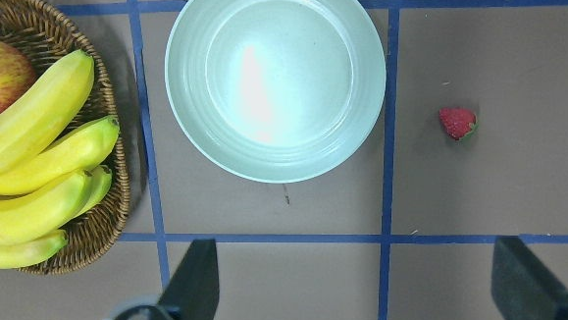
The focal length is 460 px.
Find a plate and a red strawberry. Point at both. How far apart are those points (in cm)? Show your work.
Plate: pixel (276, 66), depth ≈ 42.7 cm
Red strawberry: pixel (458, 122), depth ≈ 41.5 cm
Difference across the image ≈ 17.4 cm
Depth difference = 42.7 - 41.5 = 1.2 cm
Straight-line distance = √(difference across the image² + depth difference²) = √(17.4² + 1.2²) = 17.4 cm
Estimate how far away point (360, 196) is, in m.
0.469
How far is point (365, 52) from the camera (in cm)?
41.1
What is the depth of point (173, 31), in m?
0.401
